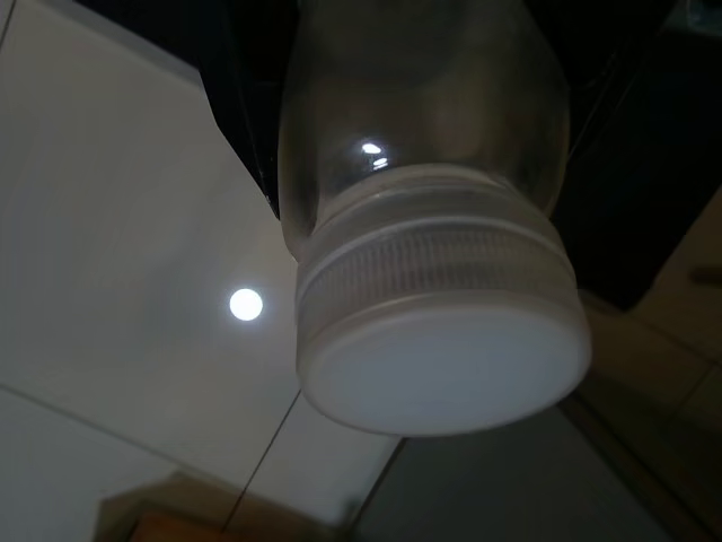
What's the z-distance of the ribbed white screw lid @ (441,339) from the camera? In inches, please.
2.4 in
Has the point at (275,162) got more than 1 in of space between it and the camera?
Yes
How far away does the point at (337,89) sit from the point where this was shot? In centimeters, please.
7.1 cm
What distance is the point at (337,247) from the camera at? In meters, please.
0.064 m
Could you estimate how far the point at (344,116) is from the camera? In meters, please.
0.070 m
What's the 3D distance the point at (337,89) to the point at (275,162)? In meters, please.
0.018 m
